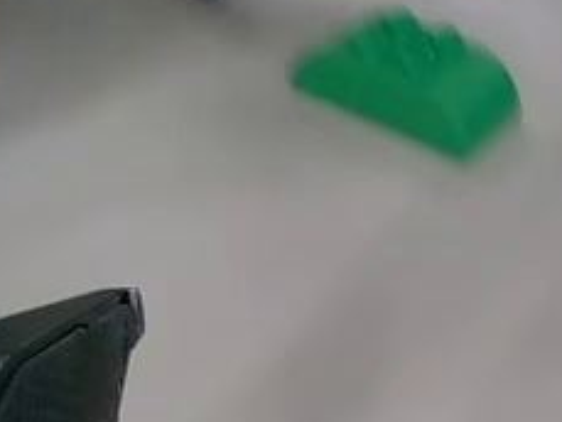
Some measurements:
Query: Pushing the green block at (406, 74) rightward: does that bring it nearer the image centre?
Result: no
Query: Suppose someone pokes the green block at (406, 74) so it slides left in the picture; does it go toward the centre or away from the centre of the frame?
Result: toward the centre
